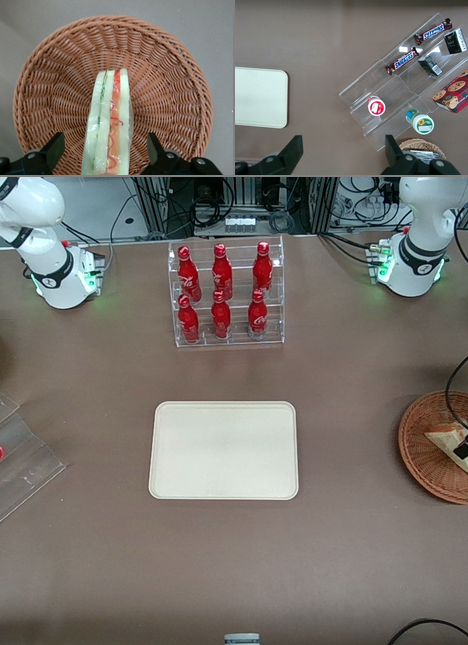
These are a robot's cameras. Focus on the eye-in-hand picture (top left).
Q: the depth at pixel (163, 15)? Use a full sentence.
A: Looking through the camera, pixel (163, 15) is about 9.1 inches away.
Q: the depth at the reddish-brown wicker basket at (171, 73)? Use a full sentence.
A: Looking through the camera, the reddish-brown wicker basket at (171, 73) is about 8.5 inches away.
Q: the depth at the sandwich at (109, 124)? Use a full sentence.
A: Looking through the camera, the sandwich at (109, 124) is about 6.5 inches away.
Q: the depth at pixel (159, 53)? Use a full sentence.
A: Looking through the camera, pixel (159, 53) is about 8.0 inches away.
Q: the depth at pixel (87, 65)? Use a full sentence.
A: Looking through the camera, pixel (87, 65) is about 9.3 inches away.
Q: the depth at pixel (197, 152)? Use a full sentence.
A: Looking through the camera, pixel (197, 152) is about 7.9 inches away.
